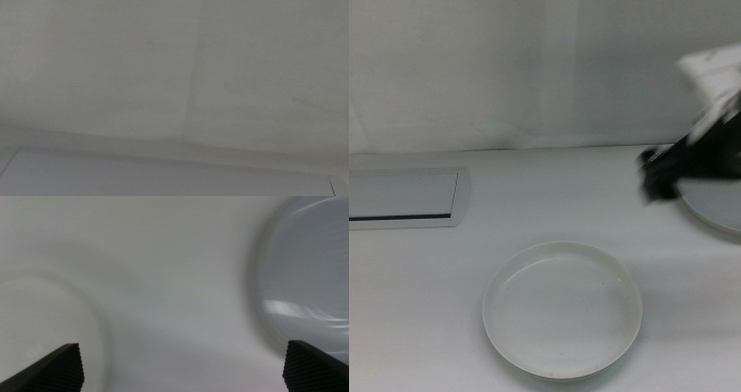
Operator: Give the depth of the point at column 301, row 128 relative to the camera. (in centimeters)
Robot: 57.7
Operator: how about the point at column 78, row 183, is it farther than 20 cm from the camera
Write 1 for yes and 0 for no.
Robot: 1
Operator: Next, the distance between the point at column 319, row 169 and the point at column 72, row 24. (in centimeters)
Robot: 28.5
